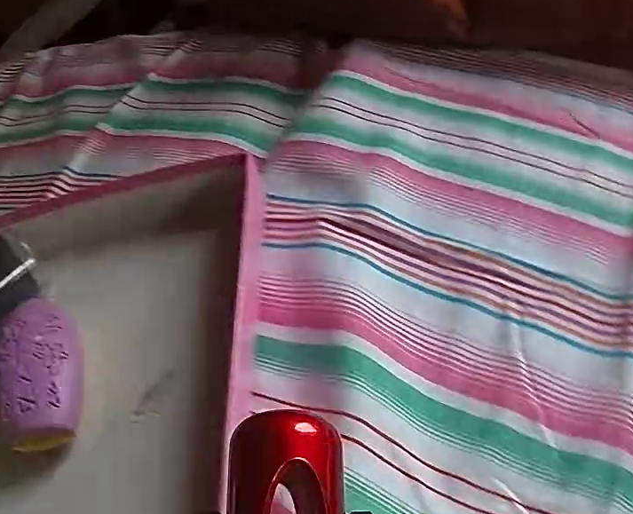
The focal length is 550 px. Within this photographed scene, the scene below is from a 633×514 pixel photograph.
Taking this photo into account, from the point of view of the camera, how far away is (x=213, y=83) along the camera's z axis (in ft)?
1.224

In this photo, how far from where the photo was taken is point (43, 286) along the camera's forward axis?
0.272m

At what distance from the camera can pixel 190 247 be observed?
10.40 inches

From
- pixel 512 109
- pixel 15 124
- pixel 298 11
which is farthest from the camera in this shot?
pixel 15 124

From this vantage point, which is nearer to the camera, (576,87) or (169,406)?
(169,406)

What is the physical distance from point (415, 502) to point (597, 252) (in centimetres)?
14.5

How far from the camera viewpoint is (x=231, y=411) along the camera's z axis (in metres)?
0.169

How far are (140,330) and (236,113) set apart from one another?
167 millimetres

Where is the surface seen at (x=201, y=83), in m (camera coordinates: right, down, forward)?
(-0.080, -0.128, 0.377)

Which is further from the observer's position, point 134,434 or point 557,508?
point 134,434

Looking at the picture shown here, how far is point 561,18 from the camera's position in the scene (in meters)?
0.311

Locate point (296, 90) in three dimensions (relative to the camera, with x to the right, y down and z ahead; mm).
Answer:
(-12, -114, 358)

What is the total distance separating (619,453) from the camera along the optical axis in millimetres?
170

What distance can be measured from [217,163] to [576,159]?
188 mm

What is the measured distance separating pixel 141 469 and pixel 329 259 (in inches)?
4.57

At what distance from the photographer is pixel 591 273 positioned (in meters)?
0.225

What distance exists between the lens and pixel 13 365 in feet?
0.671

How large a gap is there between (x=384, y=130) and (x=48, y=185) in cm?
22.0

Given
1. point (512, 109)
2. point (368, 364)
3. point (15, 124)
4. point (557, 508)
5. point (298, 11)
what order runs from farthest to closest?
point (15, 124) > point (298, 11) > point (512, 109) > point (368, 364) > point (557, 508)

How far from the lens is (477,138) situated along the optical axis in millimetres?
289

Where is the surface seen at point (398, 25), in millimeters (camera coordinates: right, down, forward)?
(56, -160, 347)

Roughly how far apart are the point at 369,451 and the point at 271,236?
0.121 metres
